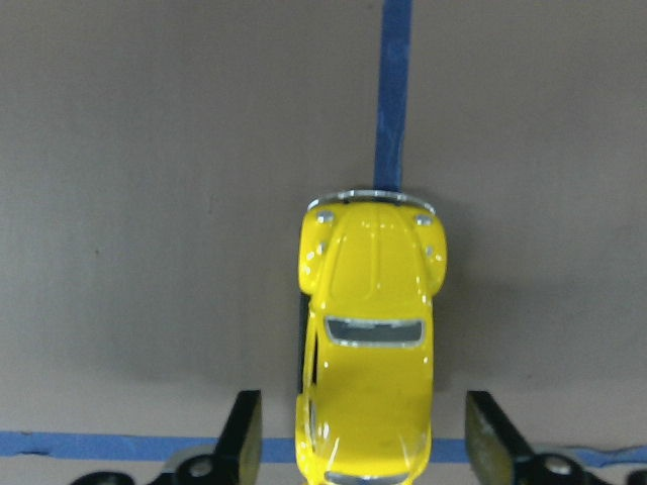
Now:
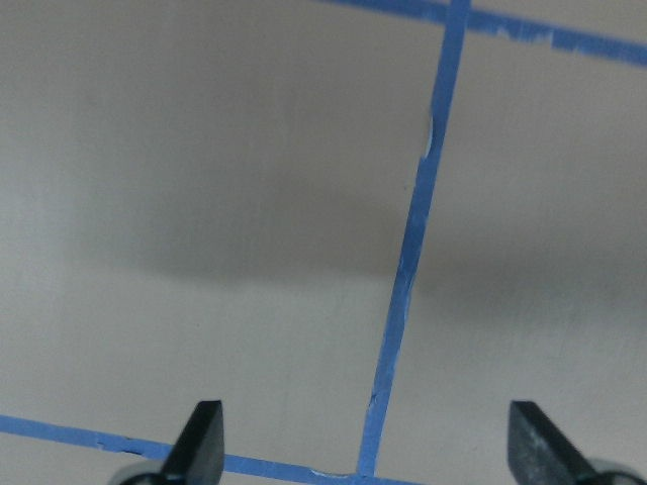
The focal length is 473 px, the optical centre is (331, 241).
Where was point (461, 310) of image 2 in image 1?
[484, 196]
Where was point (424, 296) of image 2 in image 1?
[428, 182]
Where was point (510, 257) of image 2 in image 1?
[546, 105]
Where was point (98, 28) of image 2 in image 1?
out of view
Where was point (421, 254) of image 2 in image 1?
[415, 118]
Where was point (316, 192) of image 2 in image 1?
[250, 42]
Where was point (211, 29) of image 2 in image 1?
out of view
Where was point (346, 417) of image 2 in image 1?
hidden
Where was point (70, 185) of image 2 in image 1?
out of view
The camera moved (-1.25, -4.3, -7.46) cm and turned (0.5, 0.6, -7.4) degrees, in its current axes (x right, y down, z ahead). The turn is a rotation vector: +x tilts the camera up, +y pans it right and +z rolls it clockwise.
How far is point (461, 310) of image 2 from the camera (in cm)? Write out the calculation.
Same point in image 1: (484, 196)
Lens distortion: small
With the camera's turn undone = (484, 196) rotated by (-0.5, -0.6, 7.4) degrees = (483, 220)
Shift in y = 220 - 310 = -90 px
Pixels from centre = 220 - 241 = -21 px
Depth = (focal length * move down - pixels from centre * move ahead) / shift = (473 * (-4.3) - (-21) * (-7.46)) / (-90) = (-2033.9 - 156.66) / (-90) = -2190.56 / (-90) = 24.3 cm
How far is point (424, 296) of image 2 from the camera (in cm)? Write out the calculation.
Same point in image 1: (428, 182)
Lens distortion: small
With the camera's turn undone = (428, 182) rotated by (-0.5, -0.6, 7.4) degrees = (429, 199)
Shift in y = 199 - 296 = -97 px
Pixels from centre = 199 - 241 = -42 px
Depth = (focal length * move down - pixels from centre * move ahead) / shift = (473 * (-4.3) - (-42) * (-7.46)) / (-97) = (-2033.9 - 313.32) / (-97) = -2347.22 / (-97) = 24.2 cm
